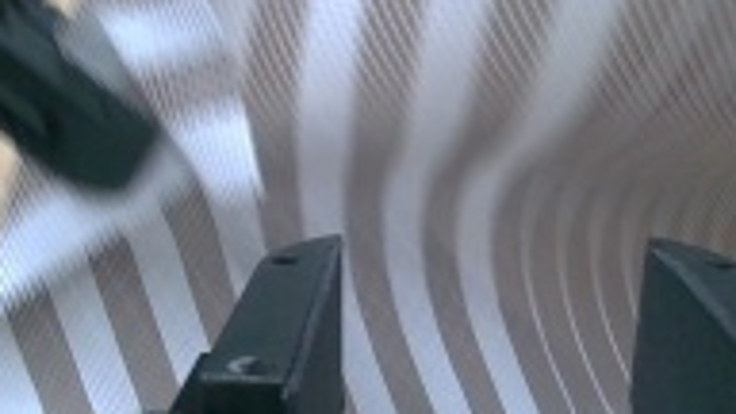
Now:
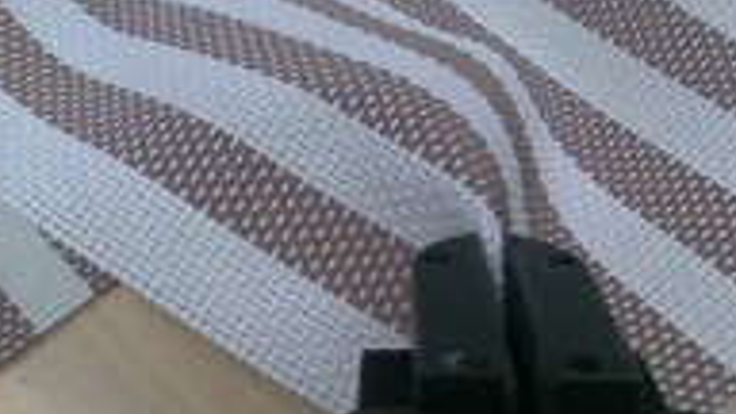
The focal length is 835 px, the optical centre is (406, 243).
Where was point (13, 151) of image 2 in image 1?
out of view
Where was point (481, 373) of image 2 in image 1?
on the gripper
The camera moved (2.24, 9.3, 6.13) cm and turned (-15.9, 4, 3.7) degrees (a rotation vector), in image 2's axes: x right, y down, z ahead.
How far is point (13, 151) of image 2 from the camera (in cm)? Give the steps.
Same point in image 1: out of view, so can't triangulate
Depth by eye ≈ 15.9 cm
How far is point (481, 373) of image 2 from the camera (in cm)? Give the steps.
Same point in image 1: it moves with the camera, so can't triangulate
Depth by eye ≈ 7.7 cm
